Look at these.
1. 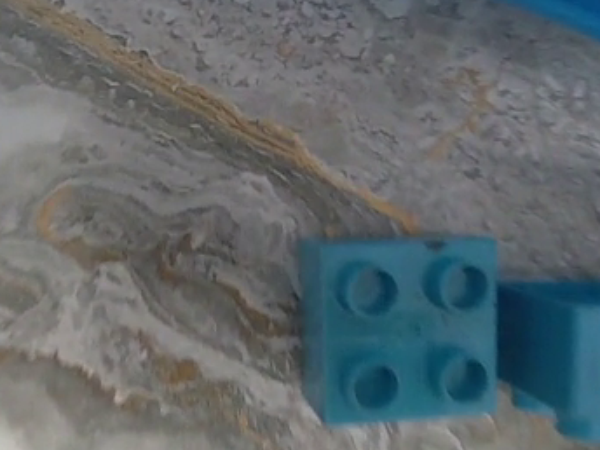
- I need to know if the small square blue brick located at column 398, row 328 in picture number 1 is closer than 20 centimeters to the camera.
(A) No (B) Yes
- B
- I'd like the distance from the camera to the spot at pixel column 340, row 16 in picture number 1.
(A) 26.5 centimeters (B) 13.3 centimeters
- B
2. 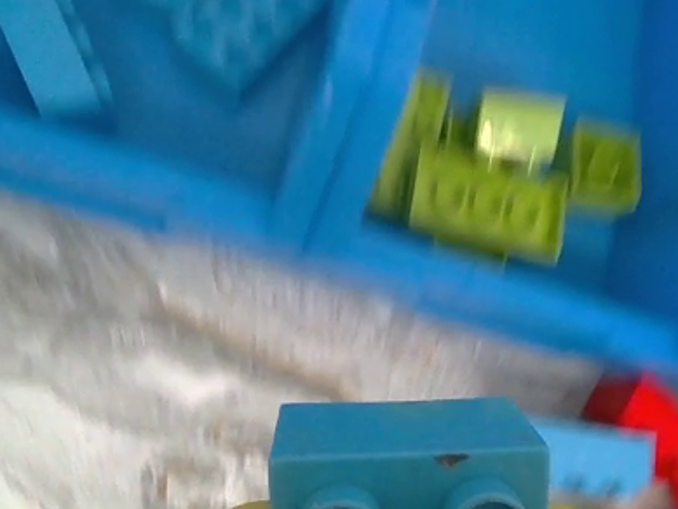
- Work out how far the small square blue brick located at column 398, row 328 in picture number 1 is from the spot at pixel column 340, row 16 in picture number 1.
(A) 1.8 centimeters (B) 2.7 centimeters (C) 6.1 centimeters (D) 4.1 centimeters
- C
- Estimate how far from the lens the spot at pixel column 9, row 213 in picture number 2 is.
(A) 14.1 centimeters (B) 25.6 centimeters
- B
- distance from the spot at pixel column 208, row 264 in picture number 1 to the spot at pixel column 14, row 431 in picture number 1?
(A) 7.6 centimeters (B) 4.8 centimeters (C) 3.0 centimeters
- B
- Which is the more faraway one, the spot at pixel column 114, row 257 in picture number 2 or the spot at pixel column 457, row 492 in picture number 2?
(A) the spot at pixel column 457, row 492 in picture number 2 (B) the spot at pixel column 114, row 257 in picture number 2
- B
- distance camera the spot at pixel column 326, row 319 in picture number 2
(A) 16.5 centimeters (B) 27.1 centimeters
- B
